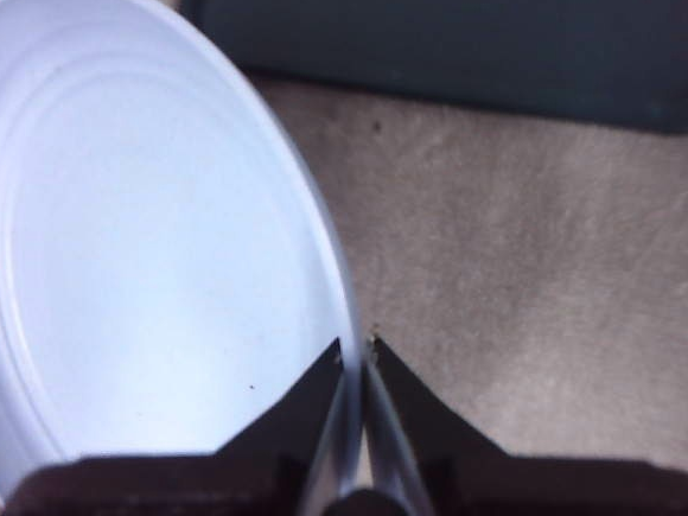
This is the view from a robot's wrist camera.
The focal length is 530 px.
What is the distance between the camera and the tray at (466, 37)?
About 23.8 centimetres from the camera.

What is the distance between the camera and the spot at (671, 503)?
About 5.3 centimetres from the camera.

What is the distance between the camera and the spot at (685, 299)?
About 20.6 centimetres from the camera.

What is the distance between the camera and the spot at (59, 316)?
About 20.4 centimetres from the camera.

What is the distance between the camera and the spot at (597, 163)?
About 22.0 centimetres from the camera.

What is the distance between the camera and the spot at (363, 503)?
About 7.4 centimetres from the camera.

